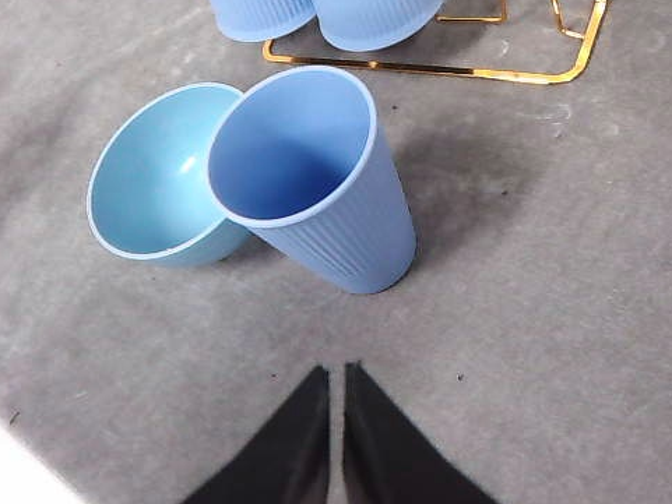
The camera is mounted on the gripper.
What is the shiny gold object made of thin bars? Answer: A wire rack
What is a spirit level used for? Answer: A spirit level is used to check whether a surface is perfectly horizontal or vertical.
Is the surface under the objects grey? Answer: Yes, the surface is grey.
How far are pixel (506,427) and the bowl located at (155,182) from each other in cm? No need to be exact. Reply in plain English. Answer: My estimate is 26cm.
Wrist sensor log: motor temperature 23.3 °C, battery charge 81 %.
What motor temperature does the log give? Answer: The motor temperature is 23.3 °C.
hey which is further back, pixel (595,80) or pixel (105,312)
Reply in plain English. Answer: pixel (105,312)
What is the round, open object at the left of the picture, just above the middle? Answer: It is a light blue bowl.
